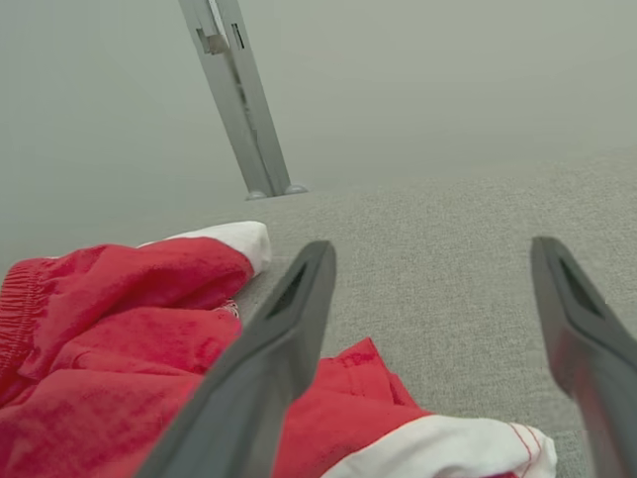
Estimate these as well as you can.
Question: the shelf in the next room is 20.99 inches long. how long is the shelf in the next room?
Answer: the shelf in the next room is 20.99 inches long.

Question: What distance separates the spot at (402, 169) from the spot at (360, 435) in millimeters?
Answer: 641 millimeters or so.

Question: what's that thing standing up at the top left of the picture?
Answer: a grey metal post with slots

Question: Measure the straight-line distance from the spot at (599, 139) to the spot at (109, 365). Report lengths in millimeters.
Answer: It's about 751 millimeters.

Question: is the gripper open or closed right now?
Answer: it's open, with a wide gap between the two fingers.

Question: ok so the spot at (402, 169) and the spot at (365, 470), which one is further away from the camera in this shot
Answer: My answer is the spot at (402, 169).

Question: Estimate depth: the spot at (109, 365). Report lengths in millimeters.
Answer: 259 millimeters or so.

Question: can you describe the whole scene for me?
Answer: a crumpled red and white piece of fabric lies on a grey textured surface, mostly on the left and along the bottom. two grey gripper fingers reach in from the bottom edge, and a slotted metal post stands at the back against a plain pale background.

